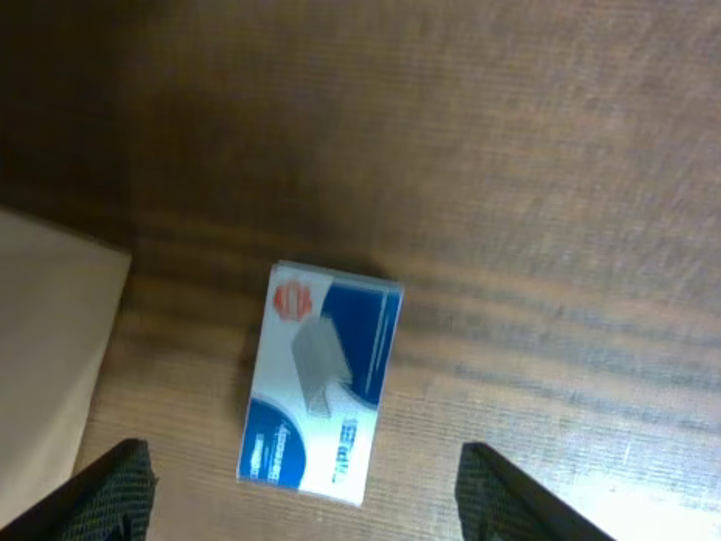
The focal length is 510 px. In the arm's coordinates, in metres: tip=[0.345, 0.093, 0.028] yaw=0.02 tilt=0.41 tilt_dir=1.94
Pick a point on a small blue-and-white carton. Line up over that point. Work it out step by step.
Small blue-and-white carton: pixel (322, 381)
Where the gripper would land: (321, 422)
Gap right in the picture ≈ 0.000 m
Gap up in the picture ≈ 0.010 m
Picture right, in the arm's axes = (cos(yaw), sin(yaw)) = (cos(0.02), sin(0.02)) = (1.000, 0.020)
Picture up, in the arm's axes = (-sin(yaw), cos(yaw)) = (-0.020, 1.000)
Move = gap right × picture right + gap up × picture up = 0.000 × (1.000, 0.020) + 0.010 × (-0.020, 1.000) = (0.000, 0.010) m
New position = tip + move = (0.345, 0.093) + (0.000, 0.010) = (0.345, 0.103) m
Distance to move = √(0.000² + 0.010²) = 0.010 m
Lined up to begin with (within 0.02 m)? 0.010 < 0.02, so yes
